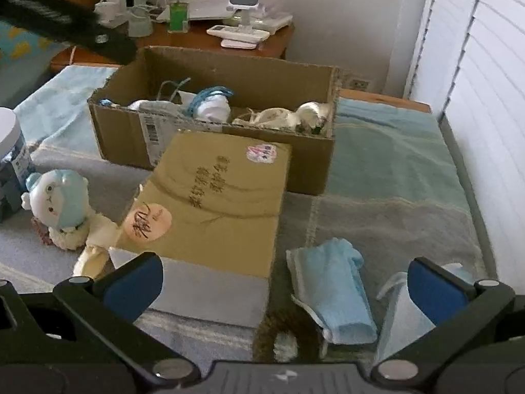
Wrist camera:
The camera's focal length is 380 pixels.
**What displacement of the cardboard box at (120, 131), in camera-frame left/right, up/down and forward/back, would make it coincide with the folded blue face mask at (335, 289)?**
right 180 mm / down 107 mm / back 100 mm

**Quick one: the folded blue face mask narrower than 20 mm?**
no

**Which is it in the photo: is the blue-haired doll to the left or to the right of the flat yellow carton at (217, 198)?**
left

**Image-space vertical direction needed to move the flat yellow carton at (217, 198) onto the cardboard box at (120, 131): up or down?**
up

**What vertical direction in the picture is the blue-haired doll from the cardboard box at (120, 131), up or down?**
down

